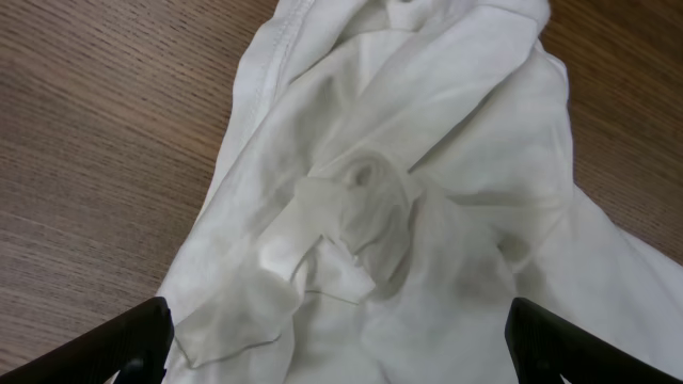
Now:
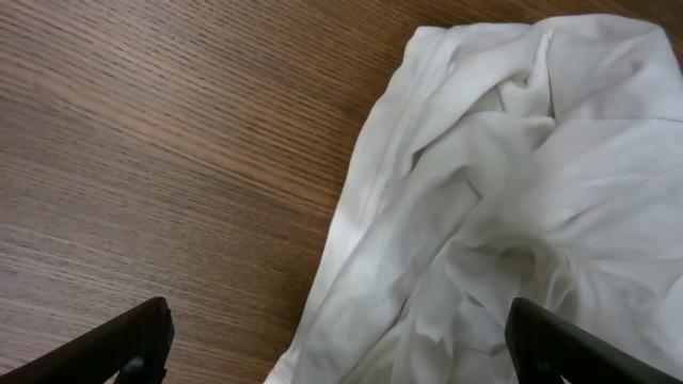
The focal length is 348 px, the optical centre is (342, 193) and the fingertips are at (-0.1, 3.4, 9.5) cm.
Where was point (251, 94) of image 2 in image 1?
[228, 82]
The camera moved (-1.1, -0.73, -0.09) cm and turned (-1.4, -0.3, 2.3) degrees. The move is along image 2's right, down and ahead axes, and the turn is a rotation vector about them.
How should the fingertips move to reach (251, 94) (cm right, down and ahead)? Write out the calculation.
In image 1: (228, 82)
Lens distortion: small
Without the rotation = (228, 82) rotated by (1.4, 0.3, -2.3) degrees = (225, 77)
Parallax in x = 225 − 251 = -26 px
Pixels from centre = 225 − 342 = -117 px
Depth = (focal length × move right − pixels from centre × move ahead) / parallax = (348 × (-1.1) − (-117) × (-0.09)) / (-26) = (-382.8 − 10.53) / (-26) = -393.33 / (-26) = 15.1 cm
Right of the camera = (x − centre x) × depth / focal length = (251 − 342) × 15.1 / 348 = -3.9 cm
Down from the camera = (y − centre y) × depth / focal length = (94 − 193) × 15.1 / 348 = -4.3 cm
Offset = (right, down, depth) − fingertips = (-3.9, -4.3, 15.1) − (-0.1, 3.4, 9.5) = (-3.8, -7.7, 5.6) cm
Is that point where the fingertips would close? no
